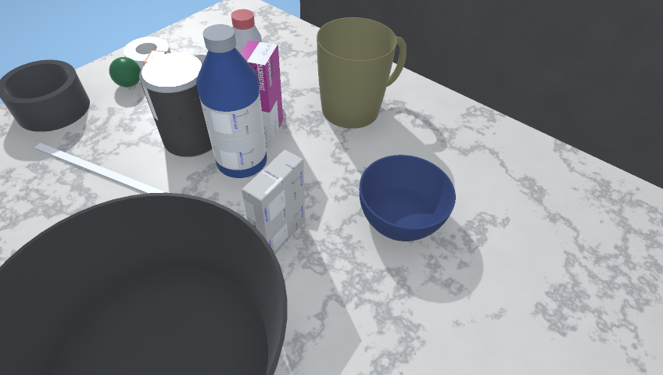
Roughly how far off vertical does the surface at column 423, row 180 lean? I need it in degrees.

20

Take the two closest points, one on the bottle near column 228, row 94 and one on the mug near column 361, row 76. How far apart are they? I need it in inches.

3.7

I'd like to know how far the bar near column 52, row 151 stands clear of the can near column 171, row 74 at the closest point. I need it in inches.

2.1

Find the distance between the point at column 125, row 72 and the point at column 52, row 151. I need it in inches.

5.8

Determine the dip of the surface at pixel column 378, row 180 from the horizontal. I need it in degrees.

67

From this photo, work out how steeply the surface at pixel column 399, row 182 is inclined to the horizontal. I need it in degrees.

61

